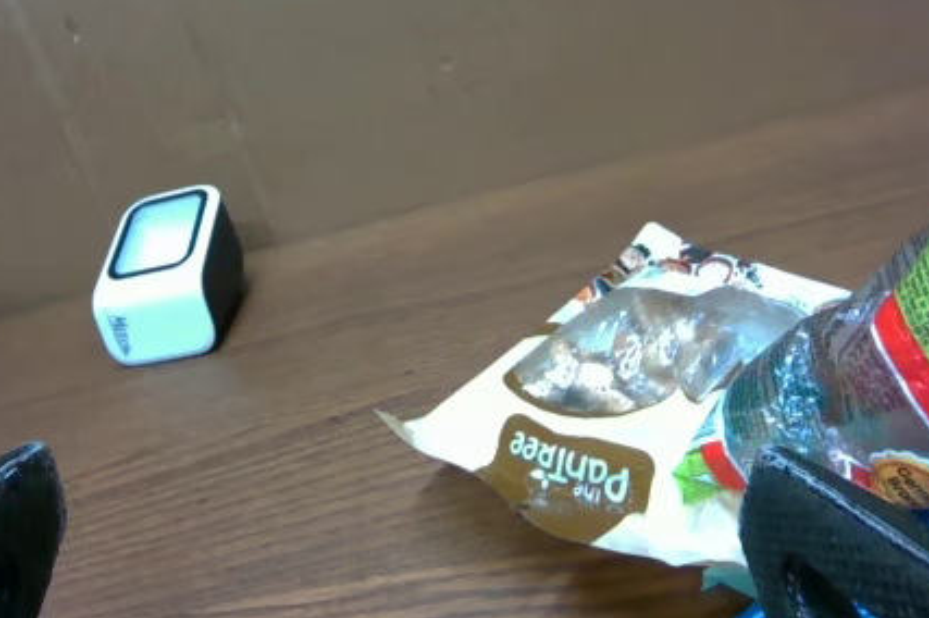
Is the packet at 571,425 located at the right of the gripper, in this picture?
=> Yes.
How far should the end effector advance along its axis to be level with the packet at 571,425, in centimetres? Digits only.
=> 17.0
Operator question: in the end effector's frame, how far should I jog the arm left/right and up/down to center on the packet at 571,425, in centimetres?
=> right 7.4, down 13.4
